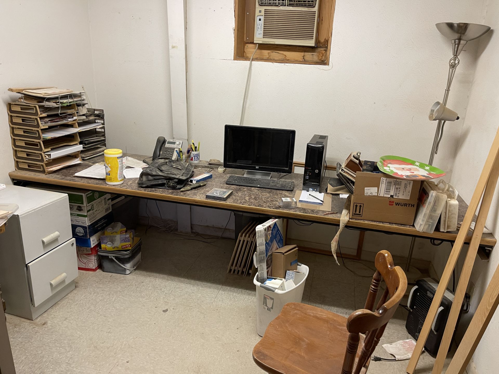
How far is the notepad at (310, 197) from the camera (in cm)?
229.1
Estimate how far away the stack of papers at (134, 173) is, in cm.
259.0
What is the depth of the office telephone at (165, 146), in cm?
278.1
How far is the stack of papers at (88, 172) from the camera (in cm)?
252.1
